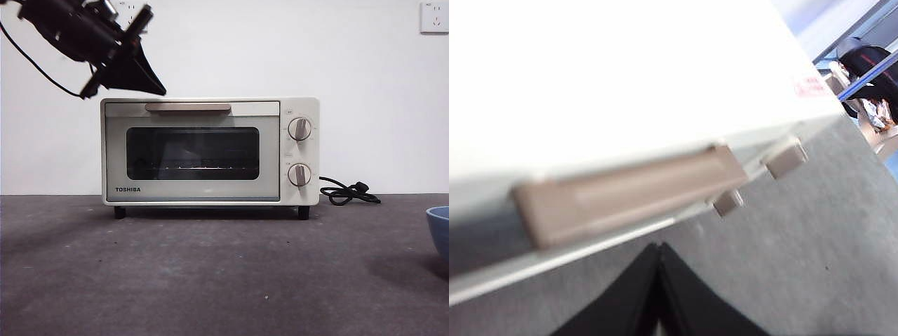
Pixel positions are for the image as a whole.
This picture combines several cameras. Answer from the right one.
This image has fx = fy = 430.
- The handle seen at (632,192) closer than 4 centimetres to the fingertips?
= no
